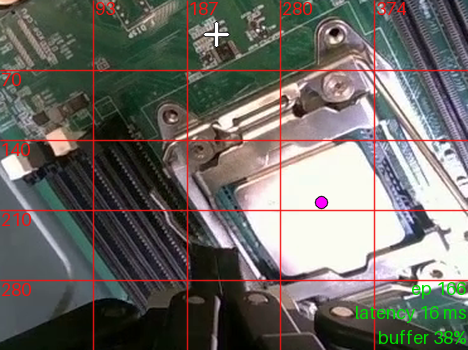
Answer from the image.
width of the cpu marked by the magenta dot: 4.3 centimeters
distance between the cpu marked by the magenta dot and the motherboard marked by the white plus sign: 6.1 centimeters
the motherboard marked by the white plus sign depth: 15.0 centimeters
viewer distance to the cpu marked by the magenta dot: 15.4 centimeters
